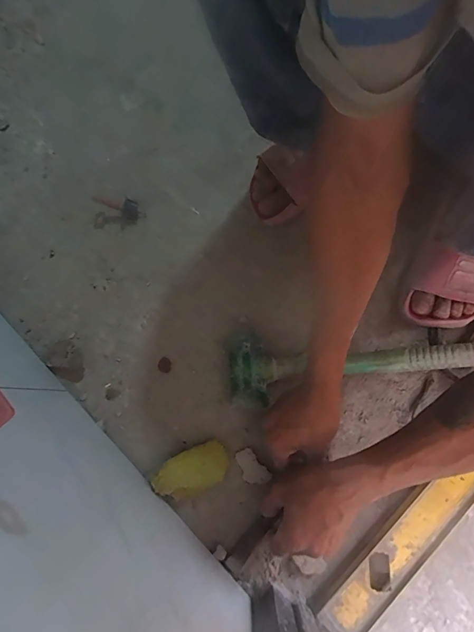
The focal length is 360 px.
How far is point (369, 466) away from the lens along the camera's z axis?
1.143 feet

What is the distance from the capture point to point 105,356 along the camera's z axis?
50.2 centimetres

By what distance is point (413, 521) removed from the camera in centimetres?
43.7

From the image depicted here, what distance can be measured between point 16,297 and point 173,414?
0.287 m

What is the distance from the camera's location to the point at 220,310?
51.2 cm

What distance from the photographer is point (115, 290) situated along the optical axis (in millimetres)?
523

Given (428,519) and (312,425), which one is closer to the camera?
(312,425)

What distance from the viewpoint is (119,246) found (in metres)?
0.537

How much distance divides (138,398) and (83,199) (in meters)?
0.313

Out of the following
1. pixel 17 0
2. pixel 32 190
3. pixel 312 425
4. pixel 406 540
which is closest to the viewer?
pixel 312 425

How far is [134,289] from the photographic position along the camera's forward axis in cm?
52.3

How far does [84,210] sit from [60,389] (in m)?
0.268

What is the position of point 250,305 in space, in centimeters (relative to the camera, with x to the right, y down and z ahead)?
(2.0, -1.5, 50.9)

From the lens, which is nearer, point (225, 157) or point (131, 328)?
point (131, 328)

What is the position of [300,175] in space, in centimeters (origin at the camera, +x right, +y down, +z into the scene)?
(8.7, -19.1, 49.5)

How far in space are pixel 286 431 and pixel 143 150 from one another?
1.555ft

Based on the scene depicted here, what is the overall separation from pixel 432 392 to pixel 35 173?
664 millimetres

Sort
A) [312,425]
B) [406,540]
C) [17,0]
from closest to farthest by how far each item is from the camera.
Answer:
[312,425] → [406,540] → [17,0]

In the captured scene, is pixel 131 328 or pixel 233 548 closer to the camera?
pixel 233 548

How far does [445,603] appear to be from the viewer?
43.2 centimetres

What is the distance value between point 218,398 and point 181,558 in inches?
7.16

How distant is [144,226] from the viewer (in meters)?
0.541

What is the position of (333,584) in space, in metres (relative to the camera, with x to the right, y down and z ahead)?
(0.113, 0.313, 0.424)
